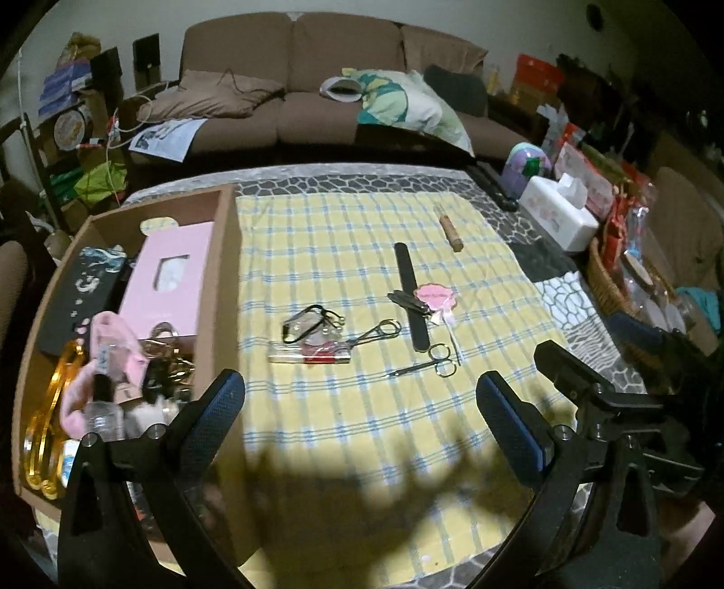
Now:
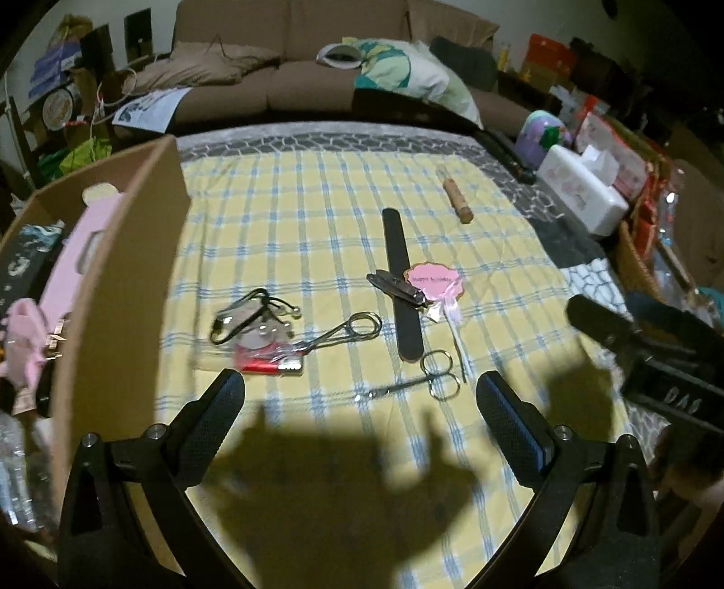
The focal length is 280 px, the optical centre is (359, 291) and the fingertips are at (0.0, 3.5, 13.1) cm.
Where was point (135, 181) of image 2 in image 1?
[217, 224]
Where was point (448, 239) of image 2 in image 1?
[444, 265]
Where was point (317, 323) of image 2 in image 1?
[356, 328]
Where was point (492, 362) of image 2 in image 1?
[478, 352]
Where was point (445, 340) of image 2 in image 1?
[445, 337]
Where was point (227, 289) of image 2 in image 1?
[286, 305]
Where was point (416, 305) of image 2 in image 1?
[423, 314]
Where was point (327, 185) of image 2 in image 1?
[350, 224]
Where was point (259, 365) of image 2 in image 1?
[321, 356]
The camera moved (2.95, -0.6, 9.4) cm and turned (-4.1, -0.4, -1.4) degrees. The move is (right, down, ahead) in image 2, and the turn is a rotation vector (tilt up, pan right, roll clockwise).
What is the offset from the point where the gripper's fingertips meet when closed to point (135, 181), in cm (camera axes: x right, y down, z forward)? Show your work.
Same point in image 1: (217, 224)
Lens distortion: too large to triangulate
Depth ≈ 14.4 cm
Right of the camera ≈ -16.6 cm
Down from the camera ≈ -8.1 cm
Offset = (right, down, depth) − fingertips = (-16.6, -8.1, 14.4) − (0.0, 3.5, 13.1) = (-16.6, -11.6, 1.3) cm
Would the fingertips close on that exact spot? no
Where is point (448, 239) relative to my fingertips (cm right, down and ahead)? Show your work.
Same point in image 1: (444, 265)
Lens distortion: small
With the camera's turn undone = (444, 265) rotated by (4.1, 0.4, 1.4) degrees = (448, 247)
Shift in y = 247 − 239 = 8 px, too small to triangulate
Depth ≈ 28.2 cm
Right of the camera ≈ 9.3 cm
Down from the camera ≈ -5.5 cm
Offset = (right, down, depth) − fingertips = (9.3, -5.5, 28.2) − (0.0, 3.5, 13.1) = (9.3, -9.0, 15.1) cm
Would the fingertips close on that exact spot? no
